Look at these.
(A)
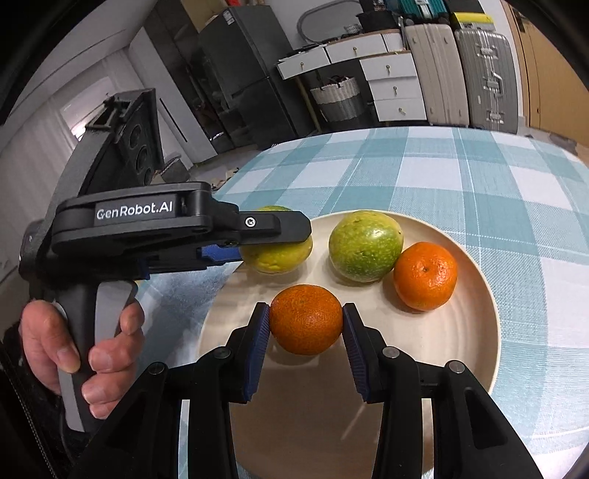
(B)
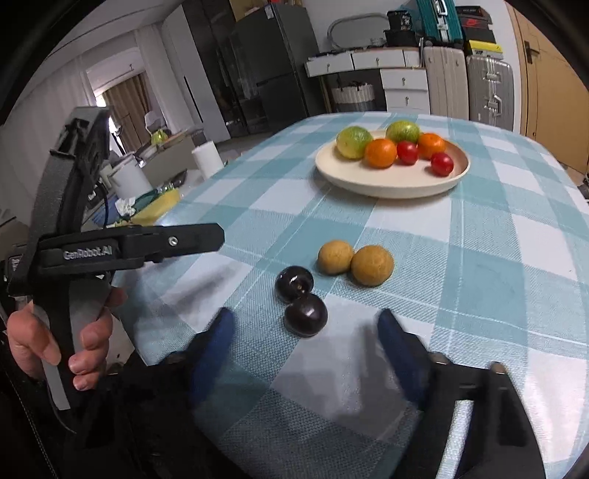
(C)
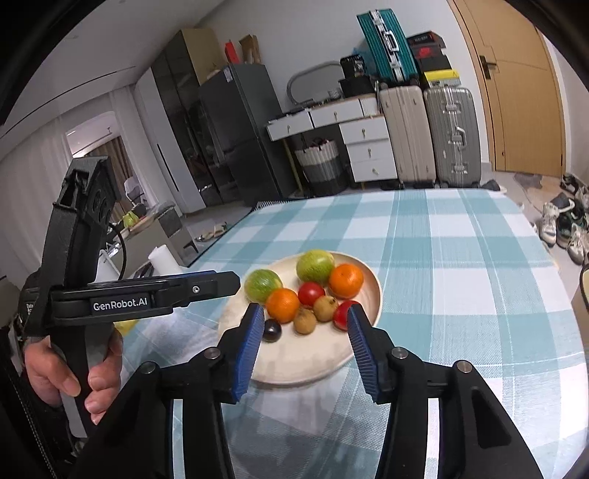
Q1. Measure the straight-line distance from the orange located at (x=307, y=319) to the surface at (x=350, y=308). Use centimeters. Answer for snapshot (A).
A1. about 2.4 centimetres

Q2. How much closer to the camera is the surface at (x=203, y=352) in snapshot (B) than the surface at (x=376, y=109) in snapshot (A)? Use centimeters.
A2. 124.3 centimetres

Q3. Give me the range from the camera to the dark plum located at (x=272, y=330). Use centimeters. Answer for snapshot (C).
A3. about 23.6 centimetres

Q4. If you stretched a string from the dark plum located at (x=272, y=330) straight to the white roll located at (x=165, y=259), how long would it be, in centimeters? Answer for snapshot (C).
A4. about 53.0 centimetres

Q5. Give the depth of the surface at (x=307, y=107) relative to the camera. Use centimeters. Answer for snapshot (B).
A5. about 169.5 centimetres

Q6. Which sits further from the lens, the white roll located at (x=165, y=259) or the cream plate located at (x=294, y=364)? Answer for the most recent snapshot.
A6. the white roll

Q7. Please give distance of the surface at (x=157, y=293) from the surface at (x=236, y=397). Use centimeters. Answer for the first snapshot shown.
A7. about 28.4 centimetres

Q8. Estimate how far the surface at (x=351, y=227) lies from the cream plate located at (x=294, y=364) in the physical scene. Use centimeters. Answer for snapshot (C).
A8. about 27.3 centimetres

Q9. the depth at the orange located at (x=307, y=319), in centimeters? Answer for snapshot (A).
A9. about 10.7 centimetres

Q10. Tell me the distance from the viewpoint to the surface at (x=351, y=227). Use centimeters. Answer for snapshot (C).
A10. about 40.9 centimetres

